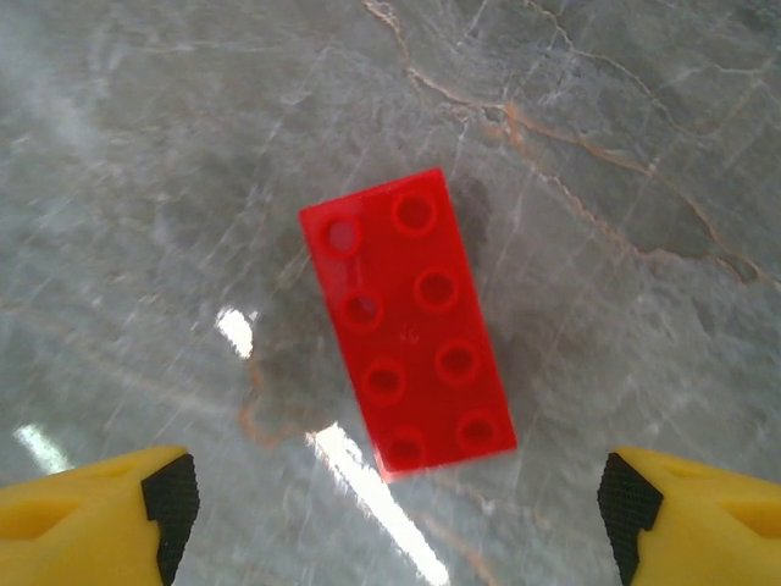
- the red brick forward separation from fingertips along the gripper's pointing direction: 1.9 cm
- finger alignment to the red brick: right 0.3 cm and up 1.9 cm
